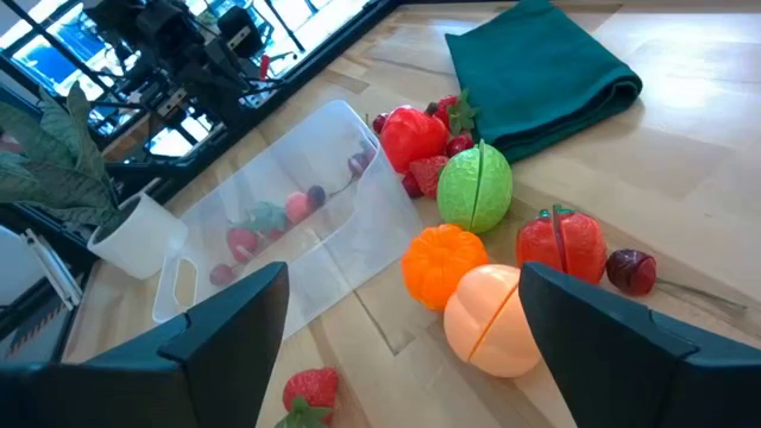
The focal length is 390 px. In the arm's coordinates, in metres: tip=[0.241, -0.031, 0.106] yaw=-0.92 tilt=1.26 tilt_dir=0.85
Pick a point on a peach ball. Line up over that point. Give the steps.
Peach ball: at (500, 321)
Where the gripper would land: (537, 418)
Error right in the image ≈ 0.004 m
Error up in the image ≈ 0.026 m
Image right, in the arm's axes = (cos(yaw), sin(yaw)) = (cos(-0.92), sin(-0.92)) = (0.606, -0.796)
Image up, in the arm's axes = (-sin(yaw), cos(yaw)) = (0.796, 0.606)
Move = error right * image right + error up * image up = 0.004 * (0.606, -0.796) + 0.026 * (0.796, 0.606) = (0.023, 0.013) m
Target = tip + move = (0.241, -0.031) + (0.023, 0.013) = (0.264, -0.018) m
Distance to move = sqrt(0.023^2 + 0.013^2) = 0.026 m
Lined up before moving (within 0.02 m)? 0.026 >= 0.02, so no
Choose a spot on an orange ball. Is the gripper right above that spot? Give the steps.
Orange ball: at (442, 264)
Where the gripper would land: (537, 418)
Error right in the image ≈ -0.022 m
Error up in the image ≈ 0.077 m
Image right, in the arm's axes = (cos(yaw), sin(yaw)) = (cos(-0.92), sin(-0.92)) = (0.606, -0.796)
Image up, in the arm's axes = (-sin(yaw), cos(yaw)) = (0.796, 0.606)
Move = error right * image right + error up * image up = -0.022 * (0.606, -0.796) + 0.077 * (0.796, 0.606) = (0.048, 0.064) m
Target = tip + move = (0.241, -0.031) + (0.048, 0.064) = (0.289, 0.033) m
Distance to move = sqrt(0.048^2 + 0.064^2) = 0.080 m
Lined up (within 0.02 m)? 0.080 >= 0.02, so no
